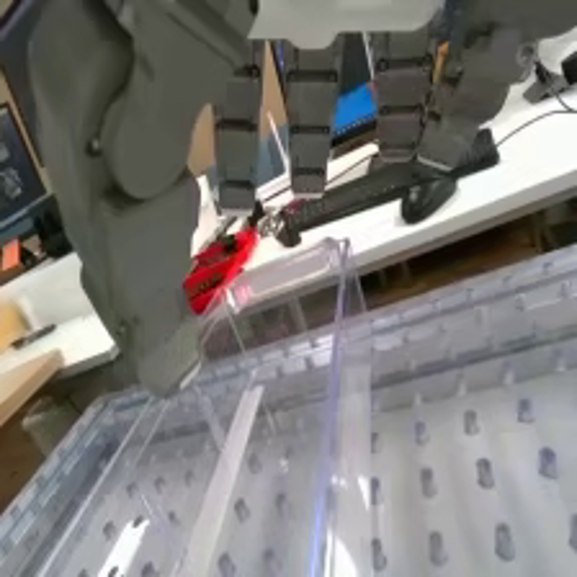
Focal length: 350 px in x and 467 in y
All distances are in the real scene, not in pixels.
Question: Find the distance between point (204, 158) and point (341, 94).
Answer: 215cm

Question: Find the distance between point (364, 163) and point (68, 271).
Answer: 91cm

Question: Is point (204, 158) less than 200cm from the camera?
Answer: no

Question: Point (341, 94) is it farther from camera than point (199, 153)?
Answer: no

